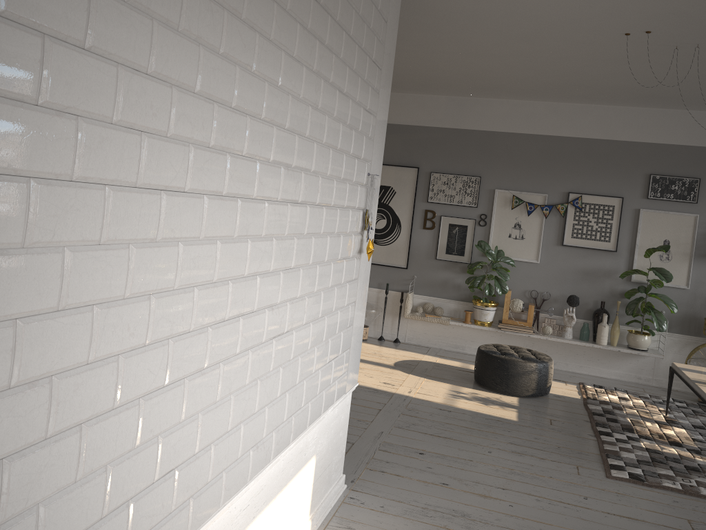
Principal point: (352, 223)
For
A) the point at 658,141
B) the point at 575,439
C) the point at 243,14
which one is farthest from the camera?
the point at 658,141

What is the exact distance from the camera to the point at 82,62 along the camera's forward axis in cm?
110

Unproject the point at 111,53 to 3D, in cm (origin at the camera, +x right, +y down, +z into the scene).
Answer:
(-46, -33, 117)

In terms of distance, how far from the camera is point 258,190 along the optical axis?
1866mm

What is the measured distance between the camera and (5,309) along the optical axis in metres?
1.00

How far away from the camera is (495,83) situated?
20.8ft

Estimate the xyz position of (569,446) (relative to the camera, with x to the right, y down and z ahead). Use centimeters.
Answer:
(158, 163, 447)

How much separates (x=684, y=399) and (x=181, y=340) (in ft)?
20.2

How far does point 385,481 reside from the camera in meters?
3.55

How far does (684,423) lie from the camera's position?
5.30m

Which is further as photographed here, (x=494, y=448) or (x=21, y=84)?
(x=494, y=448)

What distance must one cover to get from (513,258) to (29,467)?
6420 mm

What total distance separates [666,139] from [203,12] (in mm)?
6402

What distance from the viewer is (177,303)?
4.92 feet

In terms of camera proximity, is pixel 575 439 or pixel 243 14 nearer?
pixel 243 14

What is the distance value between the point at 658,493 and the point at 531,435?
97 cm

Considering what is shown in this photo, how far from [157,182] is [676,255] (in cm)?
653

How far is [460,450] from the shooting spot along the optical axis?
4.14 m

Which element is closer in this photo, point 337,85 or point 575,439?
point 337,85

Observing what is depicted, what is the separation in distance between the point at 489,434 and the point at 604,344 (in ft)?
8.57

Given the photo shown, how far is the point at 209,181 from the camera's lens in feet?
5.17

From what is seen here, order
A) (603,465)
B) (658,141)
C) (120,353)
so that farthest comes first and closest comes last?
(658,141), (603,465), (120,353)

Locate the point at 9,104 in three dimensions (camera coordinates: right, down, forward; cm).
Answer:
(-54, -19, 96)
